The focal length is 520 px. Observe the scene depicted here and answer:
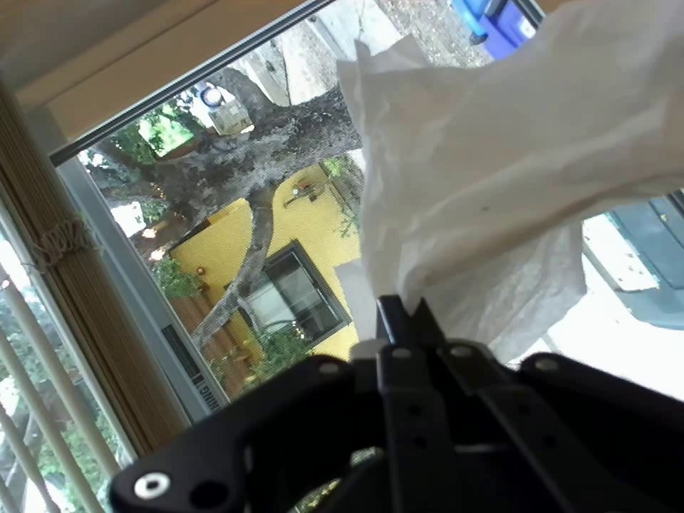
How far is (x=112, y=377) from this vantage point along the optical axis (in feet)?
0.970

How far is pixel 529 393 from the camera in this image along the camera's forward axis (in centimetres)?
10.3

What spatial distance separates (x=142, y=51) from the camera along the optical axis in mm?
360

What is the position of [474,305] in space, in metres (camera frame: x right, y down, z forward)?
(0.043, 0.016, 0.174)

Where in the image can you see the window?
[308,207]

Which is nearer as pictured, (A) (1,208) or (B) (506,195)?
(B) (506,195)

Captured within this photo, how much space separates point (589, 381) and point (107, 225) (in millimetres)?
367

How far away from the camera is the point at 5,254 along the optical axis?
0.315 m

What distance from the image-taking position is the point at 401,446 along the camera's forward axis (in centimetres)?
8.7

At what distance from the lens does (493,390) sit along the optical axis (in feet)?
0.345

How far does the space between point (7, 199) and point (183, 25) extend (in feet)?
0.550

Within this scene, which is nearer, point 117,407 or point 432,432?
point 432,432

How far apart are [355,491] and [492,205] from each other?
0.335 feet

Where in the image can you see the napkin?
[493, 150]

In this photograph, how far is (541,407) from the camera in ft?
0.323

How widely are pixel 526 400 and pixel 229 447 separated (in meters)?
0.056

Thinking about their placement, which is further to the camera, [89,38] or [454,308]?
[89,38]

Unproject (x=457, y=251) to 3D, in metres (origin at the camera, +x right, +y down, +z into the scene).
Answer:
(0.034, -0.002, 0.159)

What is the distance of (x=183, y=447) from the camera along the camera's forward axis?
0.090 m
